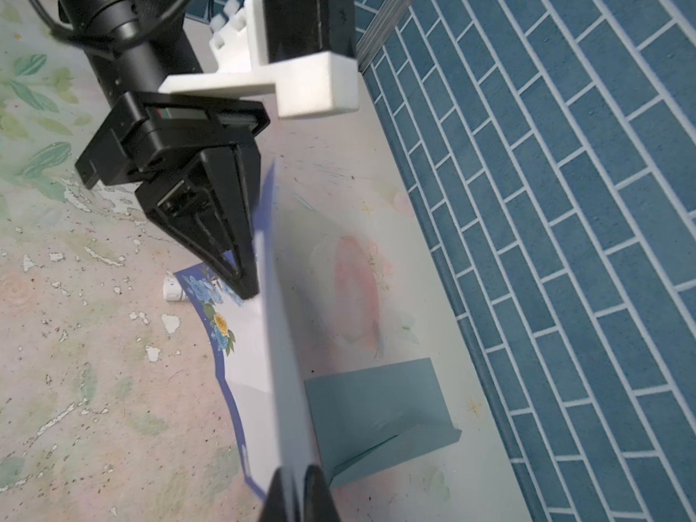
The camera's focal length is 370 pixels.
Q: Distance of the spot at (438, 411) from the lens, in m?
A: About 0.543 metres
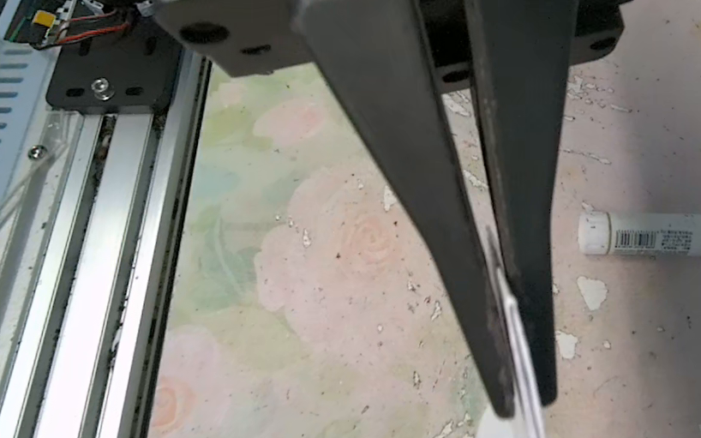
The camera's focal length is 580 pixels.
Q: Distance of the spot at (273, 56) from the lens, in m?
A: About 0.129 metres
